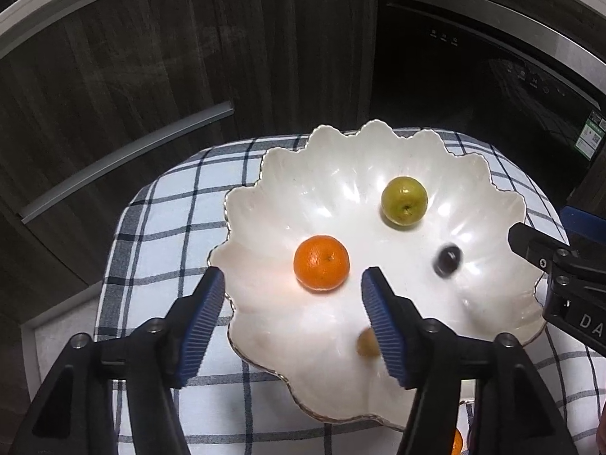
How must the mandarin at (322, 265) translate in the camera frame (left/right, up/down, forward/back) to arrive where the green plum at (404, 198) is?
8.1cm to the right; 5.2cm up; 3.2cm forward
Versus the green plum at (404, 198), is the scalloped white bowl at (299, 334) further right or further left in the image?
Left
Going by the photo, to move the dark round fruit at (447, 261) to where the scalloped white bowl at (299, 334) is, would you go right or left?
Left
